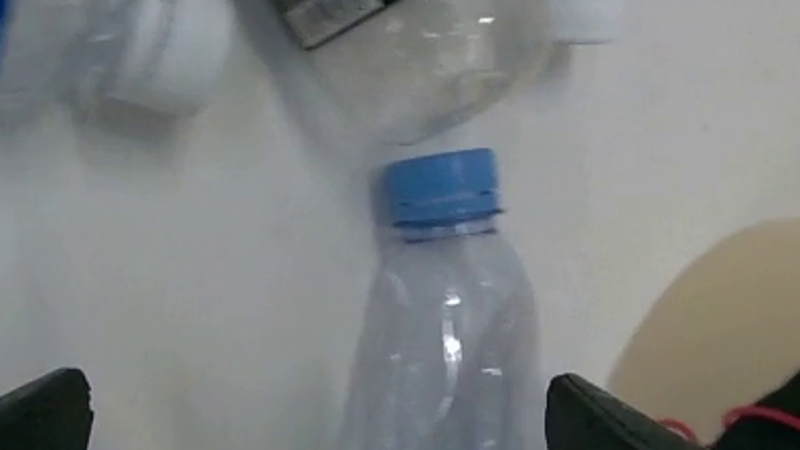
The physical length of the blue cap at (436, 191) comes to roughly 31 millimeters.
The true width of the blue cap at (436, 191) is 20 millimeters.
